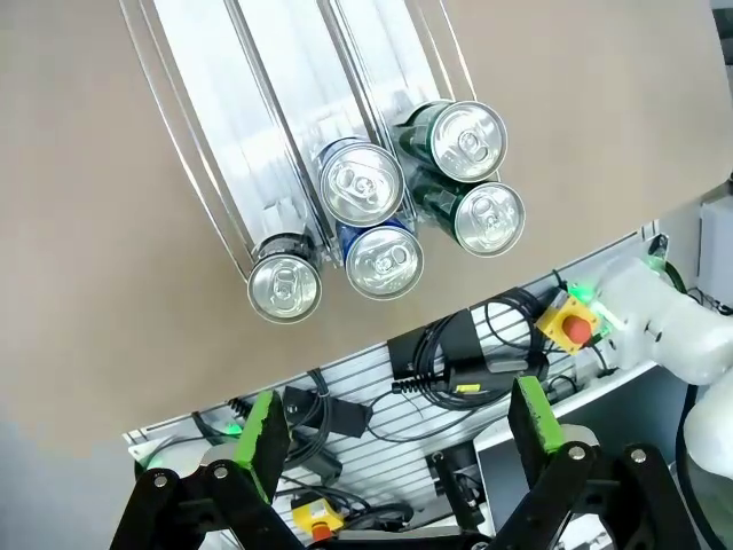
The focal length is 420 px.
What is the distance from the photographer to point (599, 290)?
2.049 feet

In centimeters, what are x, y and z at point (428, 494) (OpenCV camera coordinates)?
(13.1, 44.2, 77.2)

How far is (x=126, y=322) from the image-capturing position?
40.6 centimetres

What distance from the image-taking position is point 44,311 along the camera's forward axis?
1.264 ft

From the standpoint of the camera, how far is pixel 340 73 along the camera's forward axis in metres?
0.34

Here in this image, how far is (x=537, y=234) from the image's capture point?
16.97 inches

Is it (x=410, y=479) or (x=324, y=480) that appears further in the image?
(x=410, y=479)

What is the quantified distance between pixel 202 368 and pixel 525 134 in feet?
1.42

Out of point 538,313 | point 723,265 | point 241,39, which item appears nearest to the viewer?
point 241,39

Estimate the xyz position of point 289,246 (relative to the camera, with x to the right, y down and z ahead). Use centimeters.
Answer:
(-5.5, -2.4, 29.3)

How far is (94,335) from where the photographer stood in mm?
406

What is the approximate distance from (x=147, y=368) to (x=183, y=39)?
14.00 inches

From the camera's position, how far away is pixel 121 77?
31.2cm

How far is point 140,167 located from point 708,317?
719 millimetres

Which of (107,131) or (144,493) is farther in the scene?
(107,131)

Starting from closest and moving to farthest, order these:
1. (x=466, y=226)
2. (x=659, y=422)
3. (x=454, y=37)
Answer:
(x=466, y=226) → (x=454, y=37) → (x=659, y=422)

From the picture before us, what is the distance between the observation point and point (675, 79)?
37.8 cm

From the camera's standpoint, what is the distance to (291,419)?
63.4cm

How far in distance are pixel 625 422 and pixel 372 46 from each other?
0.81m

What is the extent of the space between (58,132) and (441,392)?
624 mm

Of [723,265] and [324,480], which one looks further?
[723,265]

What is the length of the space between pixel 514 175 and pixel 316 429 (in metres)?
0.50

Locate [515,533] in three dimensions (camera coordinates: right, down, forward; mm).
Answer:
(33, 55, 75)
